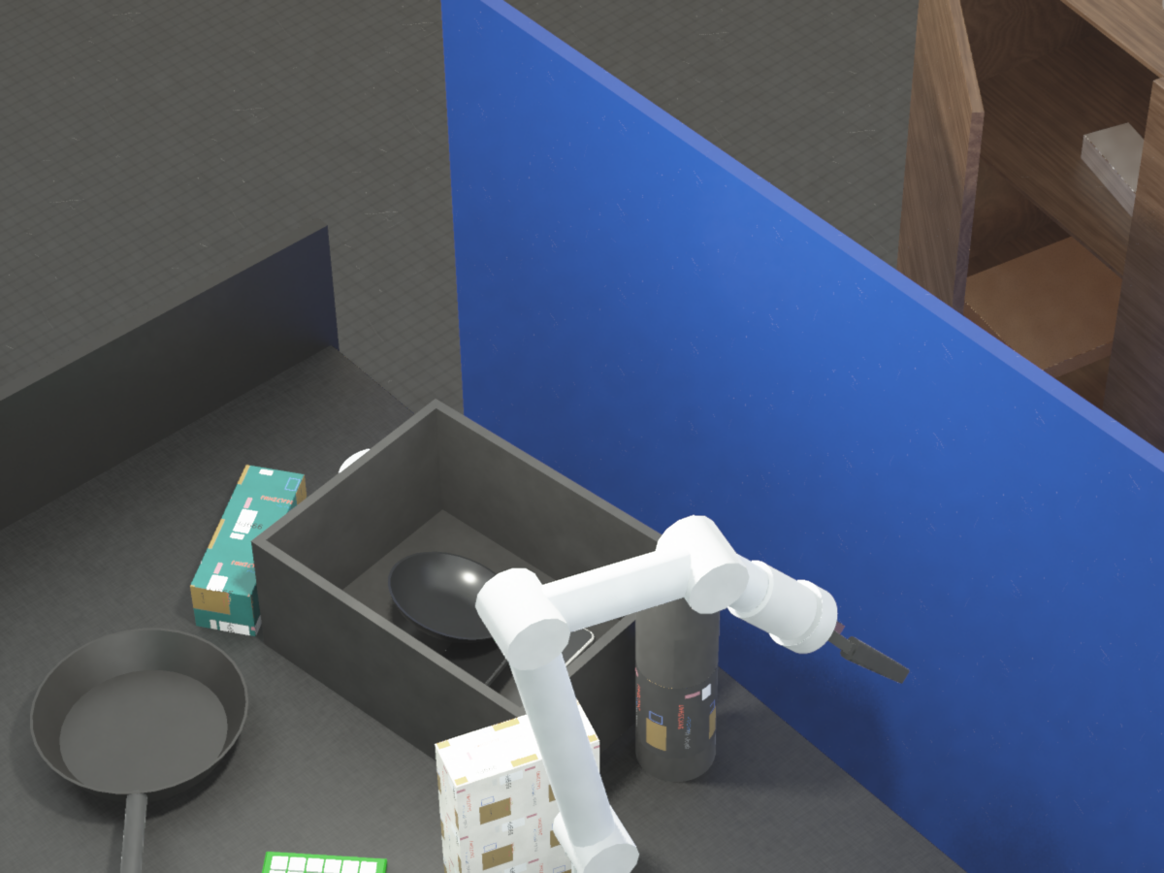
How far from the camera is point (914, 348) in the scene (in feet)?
10.19

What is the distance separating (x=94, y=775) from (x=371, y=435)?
0.60 metres

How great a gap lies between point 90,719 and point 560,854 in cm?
57.5

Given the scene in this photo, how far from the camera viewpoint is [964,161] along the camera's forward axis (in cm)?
332.3

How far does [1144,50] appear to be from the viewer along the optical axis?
3.33m

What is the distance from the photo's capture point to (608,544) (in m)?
3.29

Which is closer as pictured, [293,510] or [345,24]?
[293,510]

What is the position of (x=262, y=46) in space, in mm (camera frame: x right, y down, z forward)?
(-597, -729, 5446)

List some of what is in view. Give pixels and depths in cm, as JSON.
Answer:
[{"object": "box", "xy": [231, 550], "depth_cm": 335.3}, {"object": "bowl", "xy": [440, 595], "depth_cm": 334.8}]

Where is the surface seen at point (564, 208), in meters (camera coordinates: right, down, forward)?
(-0.022, -0.277, 3.536)

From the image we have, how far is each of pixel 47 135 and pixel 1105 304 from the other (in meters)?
2.17

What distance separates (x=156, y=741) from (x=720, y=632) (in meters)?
0.82

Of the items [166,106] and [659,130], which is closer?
[659,130]

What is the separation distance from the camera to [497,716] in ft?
10.05

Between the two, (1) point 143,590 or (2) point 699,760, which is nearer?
(2) point 699,760

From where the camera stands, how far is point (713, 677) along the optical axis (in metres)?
3.10

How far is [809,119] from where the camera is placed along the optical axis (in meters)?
5.27

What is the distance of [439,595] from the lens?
3.35 meters
